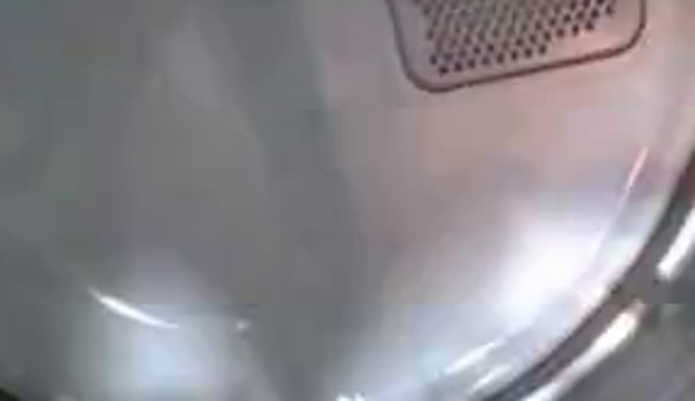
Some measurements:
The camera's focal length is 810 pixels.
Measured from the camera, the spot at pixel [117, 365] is 0.587 m away.
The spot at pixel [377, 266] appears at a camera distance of 0.580 m.
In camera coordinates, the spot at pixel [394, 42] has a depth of 0.539 m.
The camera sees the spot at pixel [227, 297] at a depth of 0.587 m.
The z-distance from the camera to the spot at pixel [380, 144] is 0.559 m.
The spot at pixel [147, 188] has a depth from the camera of 0.569 m.
